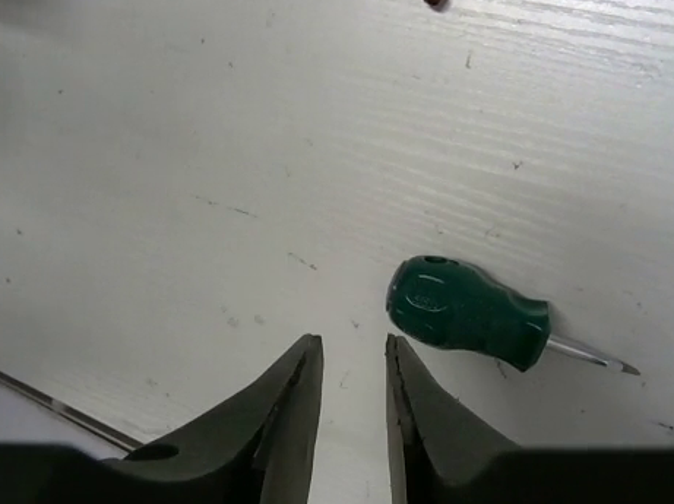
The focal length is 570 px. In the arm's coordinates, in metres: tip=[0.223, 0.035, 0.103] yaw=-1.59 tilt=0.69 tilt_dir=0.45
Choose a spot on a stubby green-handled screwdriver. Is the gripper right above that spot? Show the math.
Stubby green-handled screwdriver: pixel (446, 304)
Where the gripper would land: (426, 282)
Offset right in the image ≈ 0.008 m
Offset up in the image ≈ -0.008 m
Image right, in the arm's axes = (cos(yaw), sin(yaw)) = (cos(-1.59), sin(-1.59)) = (-0.019, -1.000)
Image up, in the arm's axes = (-sin(yaw), cos(yaw)) = (1.000, -0.019)
Move = offset right * image right + offset up * image up = 0.008 * (-0.019, -1.000) + (-0.008) * (1.000, -0.019) = (-0.008, -0.008) m
Goal = tip + move = (0.223, 0.035) + (-0.008, -0.008) = (0.215, 0.027) m
Length of the move = sqrt((-0.008)^2 + (-0.008)^2) = 0.011 m
Lined up (within 0.02 m)? 0.011 < 0.02, so yes
